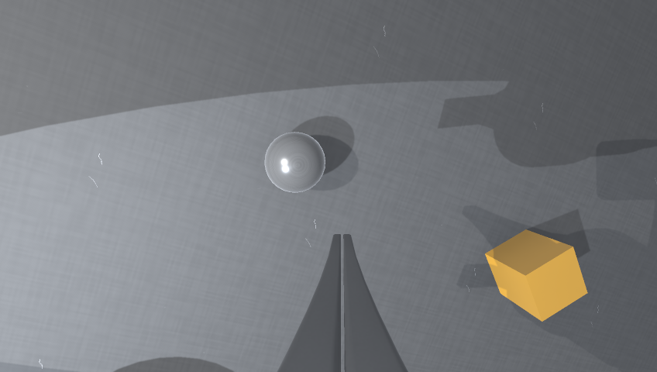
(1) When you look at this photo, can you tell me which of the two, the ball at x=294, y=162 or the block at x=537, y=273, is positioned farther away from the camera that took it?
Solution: block
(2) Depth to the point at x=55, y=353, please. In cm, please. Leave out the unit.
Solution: 23.0
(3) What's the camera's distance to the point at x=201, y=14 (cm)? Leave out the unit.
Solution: 21.4
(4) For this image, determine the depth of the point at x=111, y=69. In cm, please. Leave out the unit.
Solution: 20.9
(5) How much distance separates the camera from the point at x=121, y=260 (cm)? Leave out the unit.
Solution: 22.9
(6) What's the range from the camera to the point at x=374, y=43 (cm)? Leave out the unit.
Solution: 24.0
